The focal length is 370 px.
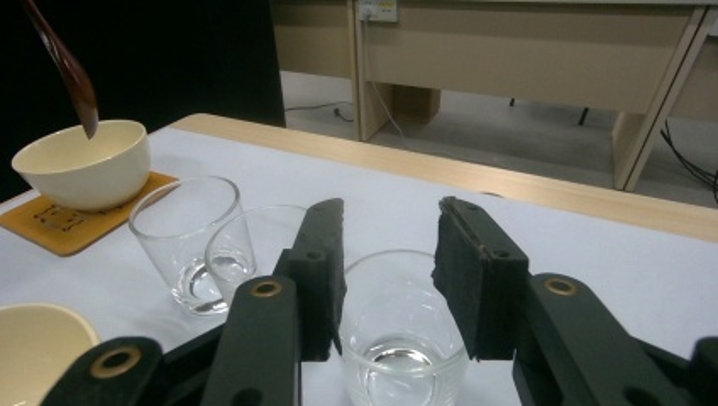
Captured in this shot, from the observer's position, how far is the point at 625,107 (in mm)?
1350

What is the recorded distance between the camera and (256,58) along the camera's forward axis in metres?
1.503

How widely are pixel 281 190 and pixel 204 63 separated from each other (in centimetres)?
136.0

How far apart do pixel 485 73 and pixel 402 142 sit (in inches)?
22.42

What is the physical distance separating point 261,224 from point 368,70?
5.329 ft

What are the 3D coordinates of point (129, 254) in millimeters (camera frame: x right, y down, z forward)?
(-214, 48, 342)

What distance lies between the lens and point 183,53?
1423 mm

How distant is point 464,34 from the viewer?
4.723 ft

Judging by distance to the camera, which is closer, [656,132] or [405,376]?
[405,376]

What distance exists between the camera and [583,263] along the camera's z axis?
0.993 ft

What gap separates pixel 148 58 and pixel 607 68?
1627mm

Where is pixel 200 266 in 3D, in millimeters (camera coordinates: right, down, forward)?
(-106, 42, 247)

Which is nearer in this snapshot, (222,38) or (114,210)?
(114,210)

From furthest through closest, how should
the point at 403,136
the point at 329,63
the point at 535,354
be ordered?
the point at 403,136, the point at 329,63, the point at 535,354

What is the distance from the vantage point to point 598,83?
1.338 m

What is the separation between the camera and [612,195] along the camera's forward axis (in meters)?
0.409

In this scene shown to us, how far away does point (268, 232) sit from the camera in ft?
0.821
